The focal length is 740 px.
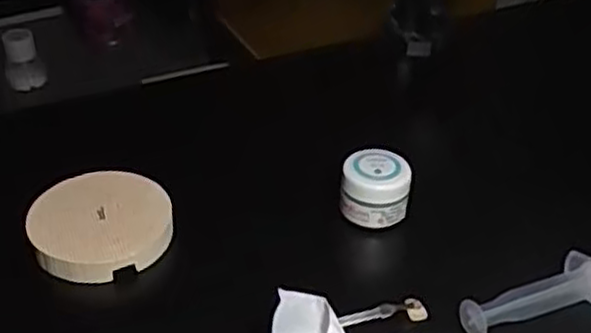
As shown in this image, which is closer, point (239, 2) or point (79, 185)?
point (79, 185)

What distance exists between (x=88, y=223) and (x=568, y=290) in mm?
217

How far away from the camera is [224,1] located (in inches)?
38.88

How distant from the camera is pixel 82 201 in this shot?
35.7 cm

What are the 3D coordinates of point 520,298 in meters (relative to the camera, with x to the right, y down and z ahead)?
(0.093, 0.055, 0.313)

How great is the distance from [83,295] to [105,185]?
0.062 metres

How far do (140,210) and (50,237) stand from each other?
0.147ft

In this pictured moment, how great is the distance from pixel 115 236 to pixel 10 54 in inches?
25.26

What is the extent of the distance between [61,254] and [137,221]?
0.039 meters

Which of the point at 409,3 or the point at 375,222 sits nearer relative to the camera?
the point at 375,222

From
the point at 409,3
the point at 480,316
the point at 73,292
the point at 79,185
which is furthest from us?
the point at 409,3

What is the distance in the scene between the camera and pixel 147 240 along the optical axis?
33.5cm

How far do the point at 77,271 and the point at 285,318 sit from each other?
113mm

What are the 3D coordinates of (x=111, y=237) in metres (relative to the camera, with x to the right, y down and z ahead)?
(-0.086, 0.033, 0.337)

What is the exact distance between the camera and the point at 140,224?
1.127 feet

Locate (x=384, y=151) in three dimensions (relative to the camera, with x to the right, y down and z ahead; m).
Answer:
(0.043, -0.007, 0.364)

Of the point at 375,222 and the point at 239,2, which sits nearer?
the point at 375,222

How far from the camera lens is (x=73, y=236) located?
337 mm

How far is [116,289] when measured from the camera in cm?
33.5

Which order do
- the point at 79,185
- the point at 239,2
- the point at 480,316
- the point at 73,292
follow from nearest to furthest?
the point at 480,316
the point at 73,292
the point at 79,185
the point at 239,2

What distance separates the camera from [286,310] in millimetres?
271

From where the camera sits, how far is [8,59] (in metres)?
0.898

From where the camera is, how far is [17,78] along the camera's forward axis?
91.2 centimetres
